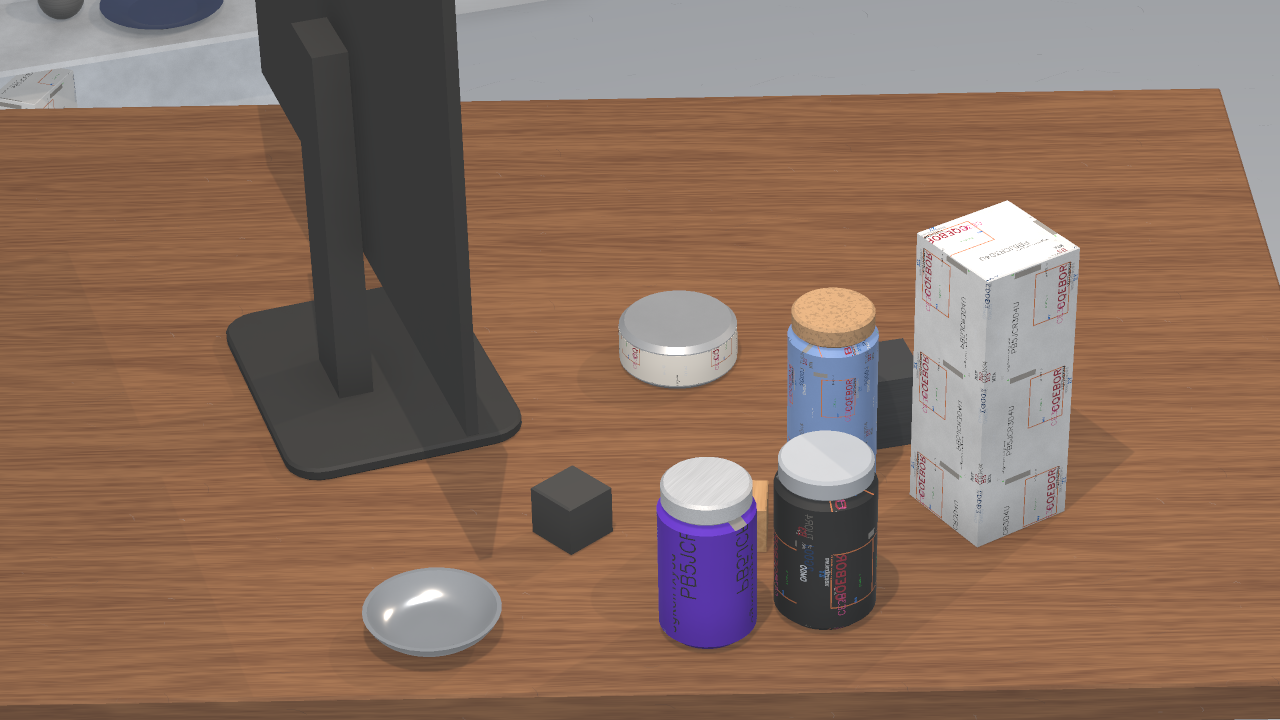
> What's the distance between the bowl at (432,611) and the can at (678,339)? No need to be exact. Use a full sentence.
The segment joining the bowl at (432,611) and the can at (678,339) has a length of 0.3 m.
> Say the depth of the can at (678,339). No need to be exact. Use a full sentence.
Along the camera's viewing axis, the can at (678,339) is 2.4 m out.
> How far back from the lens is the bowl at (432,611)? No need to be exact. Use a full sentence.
From the lens, the bowl at (432,611) is about 2.2 m away.
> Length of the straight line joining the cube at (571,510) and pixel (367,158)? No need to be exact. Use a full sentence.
The direct distance between the cube at (571,510) and pixel (367,158) works out to 0.3 m.
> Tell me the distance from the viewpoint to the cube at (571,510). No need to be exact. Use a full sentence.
The camera is separated from the cube at (571,510) by 2.2 m.
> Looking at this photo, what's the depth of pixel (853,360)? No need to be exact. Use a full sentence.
From the viewpoint of this photo, pixel (853,360) is 2.2 m away.
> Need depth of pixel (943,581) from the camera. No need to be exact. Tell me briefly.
The distance between the lens and pixel (943,581) is 2.2 m.
